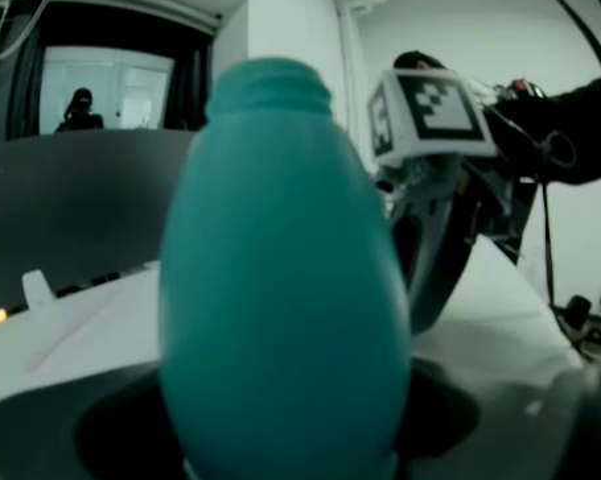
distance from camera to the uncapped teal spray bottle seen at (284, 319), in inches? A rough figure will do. 2
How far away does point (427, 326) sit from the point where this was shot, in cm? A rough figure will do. 13
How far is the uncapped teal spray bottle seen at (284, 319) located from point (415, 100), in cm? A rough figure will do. 15
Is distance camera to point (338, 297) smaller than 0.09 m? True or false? True.
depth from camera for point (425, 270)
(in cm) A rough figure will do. 12
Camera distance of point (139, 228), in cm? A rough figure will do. 28
